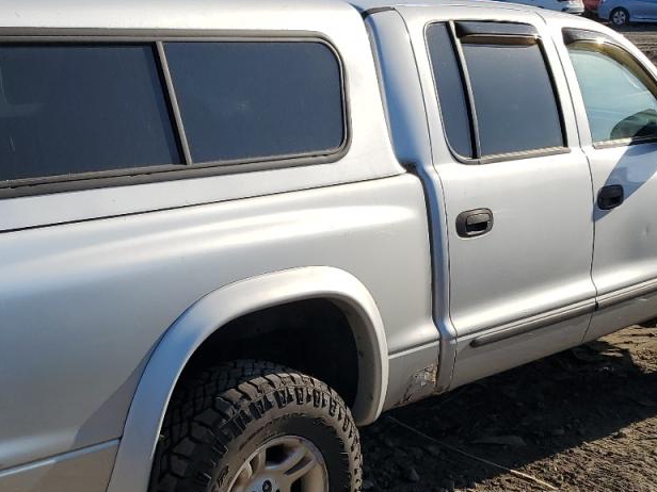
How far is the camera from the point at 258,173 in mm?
3532

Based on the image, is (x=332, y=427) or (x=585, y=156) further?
(x=585, y=156)

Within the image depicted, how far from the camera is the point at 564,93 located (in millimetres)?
4875

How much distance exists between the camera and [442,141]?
4191mm

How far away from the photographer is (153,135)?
3.28 m

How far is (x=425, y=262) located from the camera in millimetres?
4037

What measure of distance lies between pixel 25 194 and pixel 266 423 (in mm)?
1030

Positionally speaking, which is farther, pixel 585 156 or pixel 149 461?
pixel 585 156

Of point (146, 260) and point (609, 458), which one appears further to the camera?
point (609, 458)

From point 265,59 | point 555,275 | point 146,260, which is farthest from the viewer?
point 555,275

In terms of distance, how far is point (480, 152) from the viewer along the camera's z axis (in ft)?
14.3

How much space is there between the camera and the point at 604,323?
5.05 m

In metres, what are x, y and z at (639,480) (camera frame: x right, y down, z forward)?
(1.36, 1.03, 4.89)

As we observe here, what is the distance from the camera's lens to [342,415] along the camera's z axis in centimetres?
363

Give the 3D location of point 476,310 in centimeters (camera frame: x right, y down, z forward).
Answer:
(57, 25, 430)

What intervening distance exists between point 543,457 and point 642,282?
929 mm

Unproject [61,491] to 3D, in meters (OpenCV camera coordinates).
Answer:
(-0.74, 0.68, 2.98)

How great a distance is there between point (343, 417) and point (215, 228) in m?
0.81

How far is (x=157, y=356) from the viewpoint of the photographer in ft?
10.2

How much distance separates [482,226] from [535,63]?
951 mm

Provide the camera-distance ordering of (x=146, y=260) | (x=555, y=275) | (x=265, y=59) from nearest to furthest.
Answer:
(x=146, y=260) < (x=265, y=59) < (x=555, y=275)

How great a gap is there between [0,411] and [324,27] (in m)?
1.83

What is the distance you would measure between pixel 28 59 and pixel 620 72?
321 centimetres
